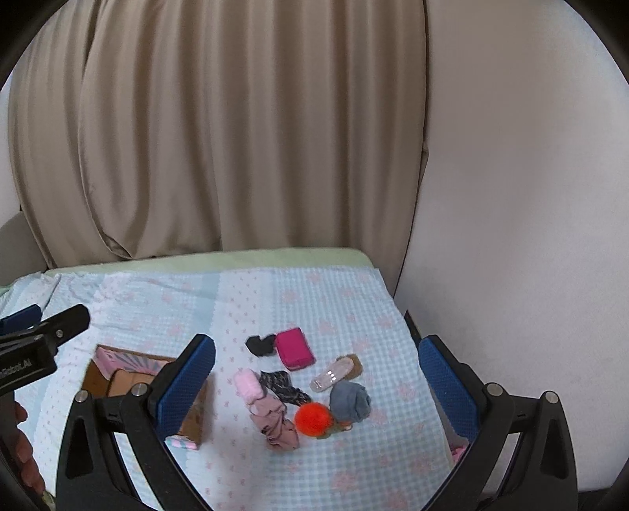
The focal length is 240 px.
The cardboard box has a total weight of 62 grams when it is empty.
Question: Give an estimate of the distance between the orange pompom at (313,419) and the point at (317,458). Tell me briefly.
Answer: Close to 8.9 centimetres.

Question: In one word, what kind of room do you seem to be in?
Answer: Bedroom

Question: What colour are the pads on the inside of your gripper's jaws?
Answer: Dark blue

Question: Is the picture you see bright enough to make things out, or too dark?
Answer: Bright enough

Question: How far is the point at (388,207) from me, looking through this camera? Tell me briefly.
Answer: That's 84.5 centimetres.

Question: Which of the orange pompom at (313,419) and the point at (181,213) is at the front, depth-wise? Tell me briefly.
Answer: Looks like the orange pompom at (313,419).

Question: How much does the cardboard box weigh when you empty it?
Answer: 62 grams

